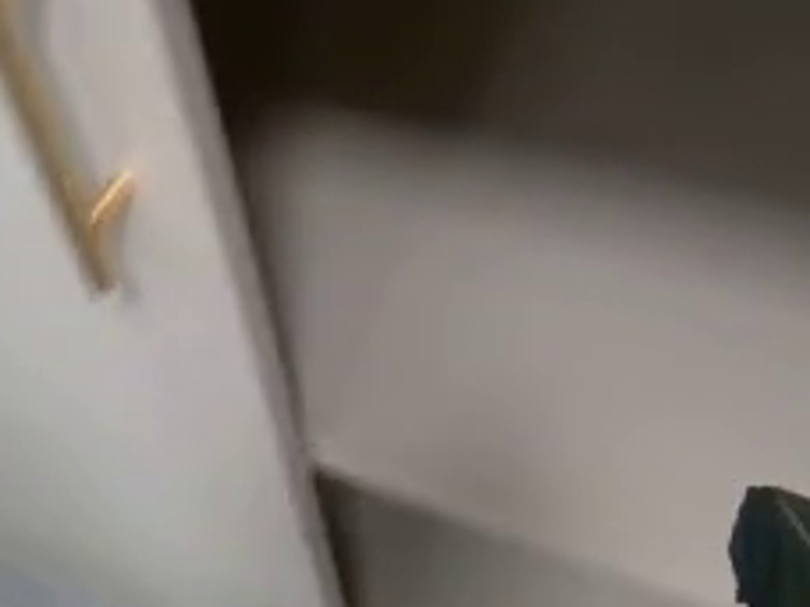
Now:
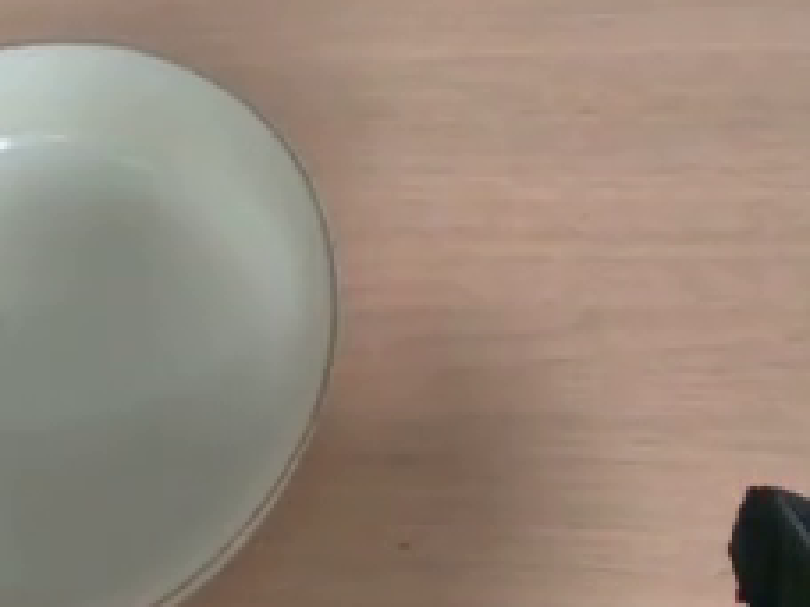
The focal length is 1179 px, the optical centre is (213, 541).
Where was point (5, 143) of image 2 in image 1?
out of view
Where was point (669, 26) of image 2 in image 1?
out of view
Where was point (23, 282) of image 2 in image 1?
out of view
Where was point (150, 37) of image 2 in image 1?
out of view
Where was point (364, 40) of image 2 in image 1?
out of view
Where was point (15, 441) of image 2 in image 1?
out of view
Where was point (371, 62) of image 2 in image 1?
out of view
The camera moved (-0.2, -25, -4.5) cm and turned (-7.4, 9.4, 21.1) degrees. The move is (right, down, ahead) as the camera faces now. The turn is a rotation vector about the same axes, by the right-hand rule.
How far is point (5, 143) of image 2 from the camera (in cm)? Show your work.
Same point in image 1: out of view, so can't triangulate
Depth ≈ 28.5 cm
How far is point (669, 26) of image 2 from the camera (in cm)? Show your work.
Same point in image 1: out of view, so can't triangulate
Depth ≈ 27.5 cm
